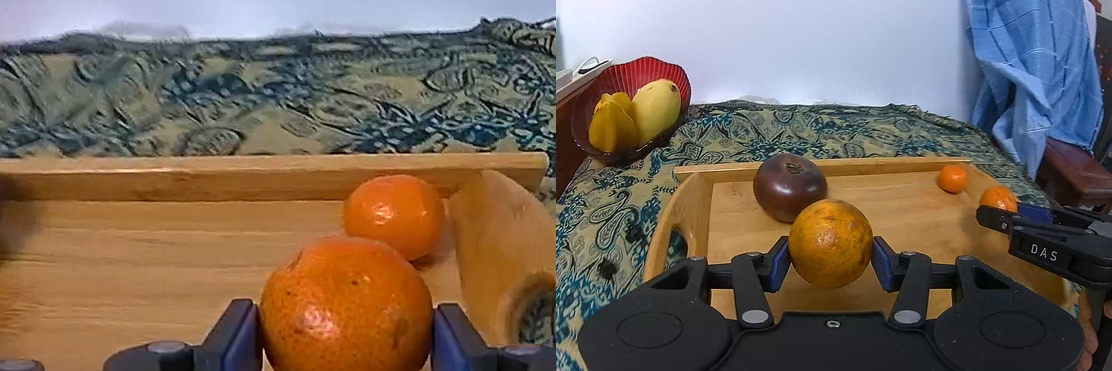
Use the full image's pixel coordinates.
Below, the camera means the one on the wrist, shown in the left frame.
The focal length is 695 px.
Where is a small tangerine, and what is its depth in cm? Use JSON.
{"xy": [394, 214], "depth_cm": 24.7}
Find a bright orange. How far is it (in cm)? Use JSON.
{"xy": [346, 321], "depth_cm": 13.1}
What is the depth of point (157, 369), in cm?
9.2
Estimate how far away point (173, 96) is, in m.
0.43
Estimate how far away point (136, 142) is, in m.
0.37
